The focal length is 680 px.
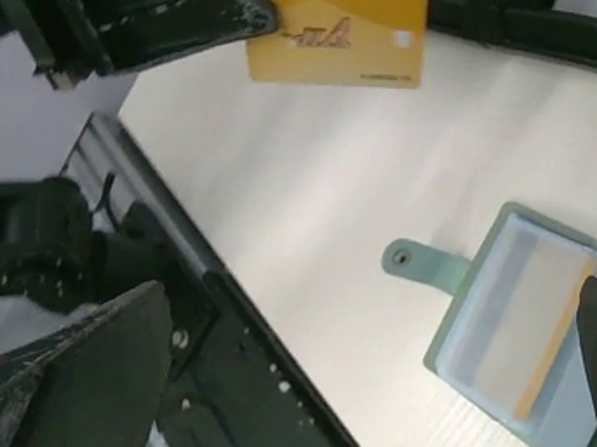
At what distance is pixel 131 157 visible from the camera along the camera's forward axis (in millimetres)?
733

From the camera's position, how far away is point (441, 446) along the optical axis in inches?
14.24

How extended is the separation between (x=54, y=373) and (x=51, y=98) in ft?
2.565

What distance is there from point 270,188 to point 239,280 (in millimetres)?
75

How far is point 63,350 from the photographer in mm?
107

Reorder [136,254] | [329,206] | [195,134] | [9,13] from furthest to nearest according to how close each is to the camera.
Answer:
[195,134], [136,254], [329,206], [9,13]

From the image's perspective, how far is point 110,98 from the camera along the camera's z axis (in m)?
0.854

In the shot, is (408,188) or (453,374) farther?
(408,188)

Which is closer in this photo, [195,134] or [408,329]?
[408,329]

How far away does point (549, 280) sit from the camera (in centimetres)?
32.4

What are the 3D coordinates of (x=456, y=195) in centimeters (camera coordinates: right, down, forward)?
(9.5, -1.6, 39.9)

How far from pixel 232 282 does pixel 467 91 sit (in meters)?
0.242

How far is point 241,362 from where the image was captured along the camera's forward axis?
0.506 meters

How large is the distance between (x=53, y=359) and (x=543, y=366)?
264 millimetres

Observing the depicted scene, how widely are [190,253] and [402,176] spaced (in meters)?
0.226

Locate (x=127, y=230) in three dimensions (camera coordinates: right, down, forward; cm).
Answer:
(-15.9, 0.6, 67.3)

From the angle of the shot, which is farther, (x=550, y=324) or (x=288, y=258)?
(x=288, y=258)

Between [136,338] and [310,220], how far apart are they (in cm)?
36.4

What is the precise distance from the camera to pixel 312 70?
0.329 meters

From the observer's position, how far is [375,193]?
45.1 cm

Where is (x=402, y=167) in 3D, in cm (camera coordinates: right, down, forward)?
(6.8, -3.6, 43.9)

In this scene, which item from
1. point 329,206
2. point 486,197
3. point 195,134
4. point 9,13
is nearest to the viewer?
point 9,13

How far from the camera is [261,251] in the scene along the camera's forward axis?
52.9 cm
